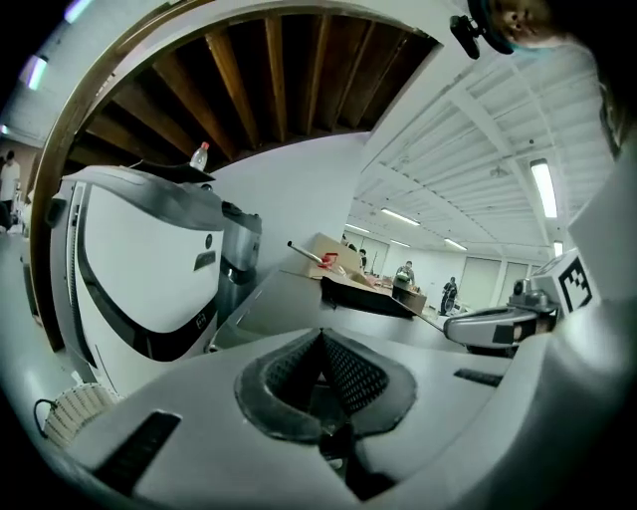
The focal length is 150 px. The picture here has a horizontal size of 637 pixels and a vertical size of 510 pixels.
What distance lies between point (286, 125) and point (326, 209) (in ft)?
3.147

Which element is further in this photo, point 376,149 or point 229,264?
point 376,149

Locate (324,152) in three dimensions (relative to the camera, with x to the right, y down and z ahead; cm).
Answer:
(6.4, -112.2, 146.0)

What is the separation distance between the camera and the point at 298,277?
628 mm

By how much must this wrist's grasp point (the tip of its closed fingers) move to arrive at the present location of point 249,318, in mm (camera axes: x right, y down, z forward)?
(-128, 56, 125)

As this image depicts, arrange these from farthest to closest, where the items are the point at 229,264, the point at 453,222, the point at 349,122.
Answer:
1. the point at 453,222
2. the point at 349,122
3. the point at 229,264

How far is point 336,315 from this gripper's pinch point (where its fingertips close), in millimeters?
269

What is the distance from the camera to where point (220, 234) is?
554 millimetres

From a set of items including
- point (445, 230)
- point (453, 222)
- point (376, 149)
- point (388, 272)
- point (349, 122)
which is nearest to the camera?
point (349, 122)

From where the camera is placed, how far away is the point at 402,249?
502.4cm

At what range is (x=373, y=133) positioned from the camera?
54.56 inches

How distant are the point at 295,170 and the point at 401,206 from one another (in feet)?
9.433

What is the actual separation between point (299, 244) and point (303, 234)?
0.372ft

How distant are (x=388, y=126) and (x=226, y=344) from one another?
201.3 centimetres

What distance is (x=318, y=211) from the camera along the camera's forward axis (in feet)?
5.152

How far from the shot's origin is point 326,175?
4.984 feet

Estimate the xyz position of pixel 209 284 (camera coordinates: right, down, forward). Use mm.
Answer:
(-431, 115, 509)

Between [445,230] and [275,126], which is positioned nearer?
[275,126]

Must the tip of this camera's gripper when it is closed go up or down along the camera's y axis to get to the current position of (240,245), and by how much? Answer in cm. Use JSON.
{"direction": "up", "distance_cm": 12.0}

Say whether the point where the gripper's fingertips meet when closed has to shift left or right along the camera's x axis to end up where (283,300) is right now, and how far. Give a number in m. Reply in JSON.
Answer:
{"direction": "left", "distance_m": 0.097}

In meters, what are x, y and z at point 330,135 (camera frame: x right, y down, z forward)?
(0.132, -1.340, 1.425)

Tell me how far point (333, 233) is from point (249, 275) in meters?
0.987

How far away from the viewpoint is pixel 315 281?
2.114 ft

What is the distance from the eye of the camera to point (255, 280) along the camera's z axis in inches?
48.04

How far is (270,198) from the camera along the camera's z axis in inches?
56.36

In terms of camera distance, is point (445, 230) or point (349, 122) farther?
point (445, 230)

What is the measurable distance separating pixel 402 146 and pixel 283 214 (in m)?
1.787
